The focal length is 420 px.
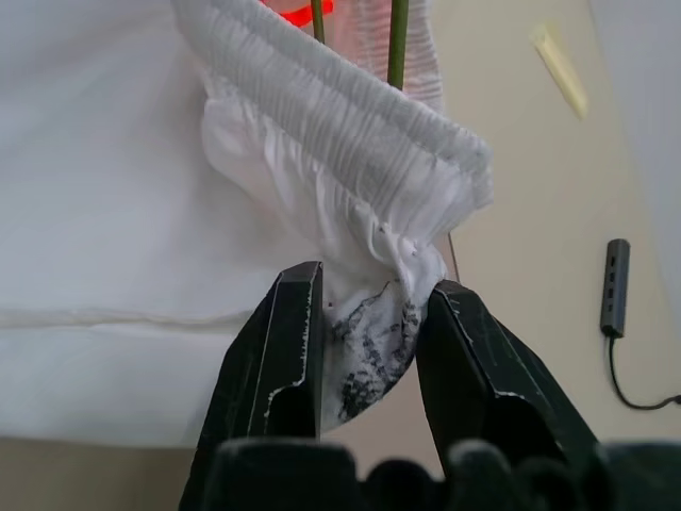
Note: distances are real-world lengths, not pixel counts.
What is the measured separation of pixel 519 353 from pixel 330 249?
0.042 meters

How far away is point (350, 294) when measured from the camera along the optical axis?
0.082 metres

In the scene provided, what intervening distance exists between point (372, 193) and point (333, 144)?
0.044 feet

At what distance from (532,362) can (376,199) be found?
3.8cm

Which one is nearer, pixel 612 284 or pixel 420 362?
pixel 420 362

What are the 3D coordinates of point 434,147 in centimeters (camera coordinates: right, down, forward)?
(1.7, -1.9, 7.4)

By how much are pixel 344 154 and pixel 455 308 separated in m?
0.036

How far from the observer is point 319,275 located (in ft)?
0.252

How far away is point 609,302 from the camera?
1.432 feet

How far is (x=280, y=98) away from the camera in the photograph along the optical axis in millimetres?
93

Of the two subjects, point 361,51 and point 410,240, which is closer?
point 410,240

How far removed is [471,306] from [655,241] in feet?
1.930

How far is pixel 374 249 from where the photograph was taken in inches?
3.10

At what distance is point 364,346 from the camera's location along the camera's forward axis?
76 millimetres

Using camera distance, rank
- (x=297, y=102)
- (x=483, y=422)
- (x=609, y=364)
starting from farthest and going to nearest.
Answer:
1. (x=609, y=364)
2. (x=297, y=102)
3. (x=483, y=422)

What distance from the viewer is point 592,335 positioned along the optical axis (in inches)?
16.64

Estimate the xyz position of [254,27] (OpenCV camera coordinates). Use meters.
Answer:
(-0.018, -0.052, 0.095)

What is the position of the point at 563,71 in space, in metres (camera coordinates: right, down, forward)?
(0.291, -0.234, 0.533)

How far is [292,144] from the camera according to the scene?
0.094 metres

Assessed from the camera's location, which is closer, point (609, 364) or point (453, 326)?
point (453, 326)

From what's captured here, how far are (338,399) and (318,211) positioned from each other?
39 mm

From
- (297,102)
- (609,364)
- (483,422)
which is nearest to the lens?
(483,422)

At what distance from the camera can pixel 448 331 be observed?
69mm
